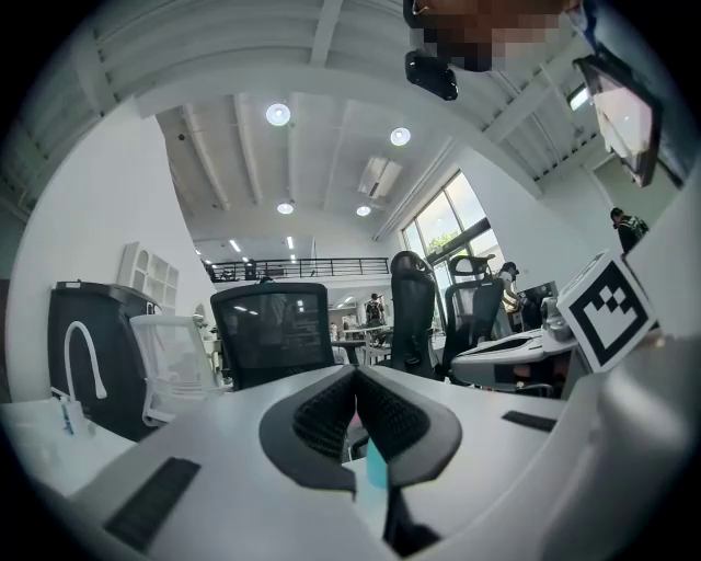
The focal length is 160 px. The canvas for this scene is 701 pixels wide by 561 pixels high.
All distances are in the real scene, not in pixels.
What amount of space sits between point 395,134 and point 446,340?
432.7 centimetres

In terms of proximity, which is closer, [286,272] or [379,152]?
[379,152]

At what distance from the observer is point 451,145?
114.29 inches

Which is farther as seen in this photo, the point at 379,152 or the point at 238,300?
the point at 379,152

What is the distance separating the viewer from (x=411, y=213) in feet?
16.490

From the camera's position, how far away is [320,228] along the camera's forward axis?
5.921 metres

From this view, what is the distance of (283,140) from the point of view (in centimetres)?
351.6

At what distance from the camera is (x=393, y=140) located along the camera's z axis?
3.162 metres

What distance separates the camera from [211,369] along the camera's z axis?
20.51 inches

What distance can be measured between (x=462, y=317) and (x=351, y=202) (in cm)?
575.5

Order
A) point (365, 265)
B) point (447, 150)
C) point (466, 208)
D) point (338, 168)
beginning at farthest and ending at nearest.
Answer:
1. point (365, 265)
2. point (338, 168)
3. point (466, 208)
4. point (447, 150)

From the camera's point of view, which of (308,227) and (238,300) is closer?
(238,300)

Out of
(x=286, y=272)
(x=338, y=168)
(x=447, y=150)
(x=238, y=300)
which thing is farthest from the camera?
(x=286, y=272)

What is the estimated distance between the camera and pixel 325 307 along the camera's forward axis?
1.984ft

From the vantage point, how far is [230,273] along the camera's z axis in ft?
15.985

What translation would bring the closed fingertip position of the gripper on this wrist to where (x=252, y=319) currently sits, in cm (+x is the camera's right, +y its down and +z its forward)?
(-38.3, 9.0, 45.3)

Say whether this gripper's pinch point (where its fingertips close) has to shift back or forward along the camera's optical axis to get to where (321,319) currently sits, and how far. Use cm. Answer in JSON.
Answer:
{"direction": "forward", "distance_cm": 49.9}

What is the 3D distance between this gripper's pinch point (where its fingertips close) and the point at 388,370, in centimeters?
2.1

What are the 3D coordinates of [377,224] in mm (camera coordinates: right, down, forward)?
(1042, -2361, 6519)

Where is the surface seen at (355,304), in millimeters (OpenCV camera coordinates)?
(137, 869, 6324)

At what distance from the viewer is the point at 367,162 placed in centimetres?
417.9

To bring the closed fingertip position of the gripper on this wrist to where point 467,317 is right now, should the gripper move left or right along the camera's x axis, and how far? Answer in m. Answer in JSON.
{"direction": "right", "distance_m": 0.697}

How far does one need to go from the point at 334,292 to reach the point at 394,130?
16.369ft

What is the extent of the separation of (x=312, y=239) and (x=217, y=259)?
365.2 centimetres

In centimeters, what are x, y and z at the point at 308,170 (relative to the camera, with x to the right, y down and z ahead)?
(-131.2, -336.1, 435.5)

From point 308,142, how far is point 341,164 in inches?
44.15

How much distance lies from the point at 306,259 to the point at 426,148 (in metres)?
4.968
